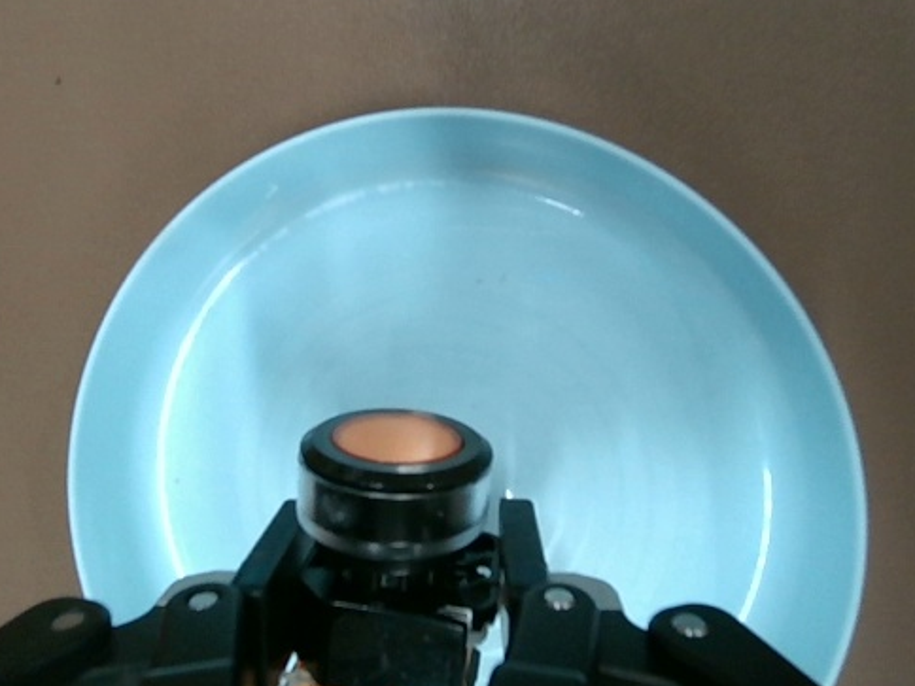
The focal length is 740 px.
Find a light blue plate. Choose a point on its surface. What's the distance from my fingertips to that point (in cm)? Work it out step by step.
Where the fingertips would meet: at (404, 566), depth ≈ 16.4 cm
Light blue plate: at (492, 271), depth ≈ 17.8 cm
Ahead = object depth − fingertip depth = 17.8 − 16.4 = 1.4 cm
Right of the fingertips ≈ 2.1 cm
Down from the fingertips ≈ -6.7 cm
Total distance = √(ahead² + right² + down²) = √(1.4² + 2.1² + (-6.7)²) = 7.2 cm
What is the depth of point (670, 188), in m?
0.16
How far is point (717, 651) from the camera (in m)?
0.10
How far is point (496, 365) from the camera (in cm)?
18.0
